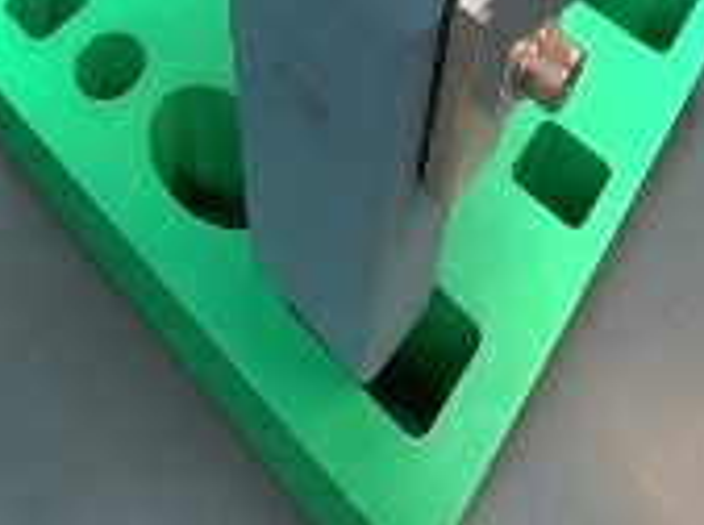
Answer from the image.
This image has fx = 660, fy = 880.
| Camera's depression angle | 60 degrees |
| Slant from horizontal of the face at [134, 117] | 1 degree |
